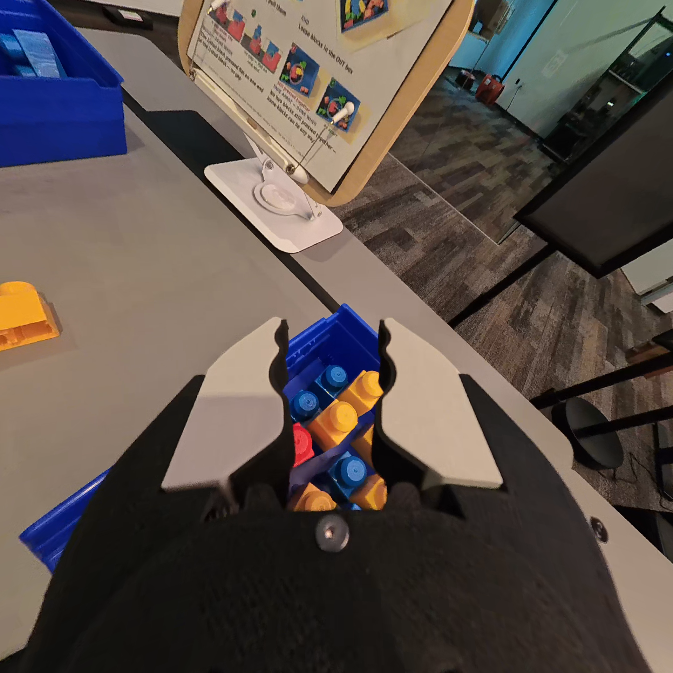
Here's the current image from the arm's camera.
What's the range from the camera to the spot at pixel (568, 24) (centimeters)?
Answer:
around 433 centimeters
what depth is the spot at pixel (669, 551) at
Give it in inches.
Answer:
around 22 inches
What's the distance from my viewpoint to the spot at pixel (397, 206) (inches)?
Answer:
around 85 inches
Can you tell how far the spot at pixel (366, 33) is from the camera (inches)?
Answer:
around 11 inches
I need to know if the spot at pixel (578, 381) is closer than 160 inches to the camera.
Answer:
yes
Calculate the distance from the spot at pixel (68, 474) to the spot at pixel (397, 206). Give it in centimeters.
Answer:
around 231 centimeters
